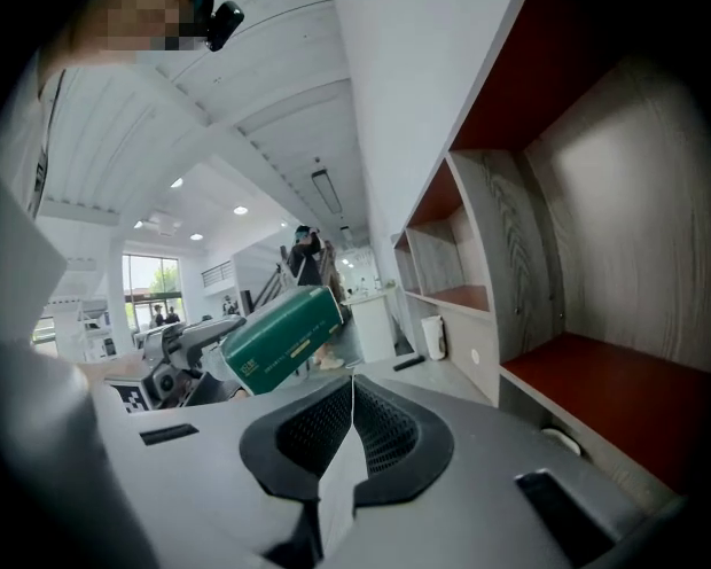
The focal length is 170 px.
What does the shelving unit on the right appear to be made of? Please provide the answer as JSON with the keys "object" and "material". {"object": "shelving unit", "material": "wood or wood-effect board"}
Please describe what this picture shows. A wide-angle view from a gripper shows a green box ahead, wood-grain shelves with reddish-brown surfaces on the right, and a bright white interior with people in the background.
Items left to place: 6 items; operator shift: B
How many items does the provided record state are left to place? The record states that 6 items are left to place.
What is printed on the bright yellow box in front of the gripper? The box is green, not yellow.
Of the point at (242, 266) and the green pack @ (282, 324), which is a longer way from the camera? point at (242, 266)
